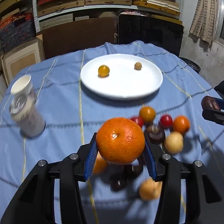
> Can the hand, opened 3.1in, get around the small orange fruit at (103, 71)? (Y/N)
Y
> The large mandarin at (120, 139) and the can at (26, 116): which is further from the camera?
The can
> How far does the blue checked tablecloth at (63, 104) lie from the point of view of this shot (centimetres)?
27.0cm
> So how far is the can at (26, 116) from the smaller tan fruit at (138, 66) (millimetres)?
367mm
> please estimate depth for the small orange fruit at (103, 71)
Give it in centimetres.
32.8cm
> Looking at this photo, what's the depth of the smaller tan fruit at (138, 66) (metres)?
0.375m
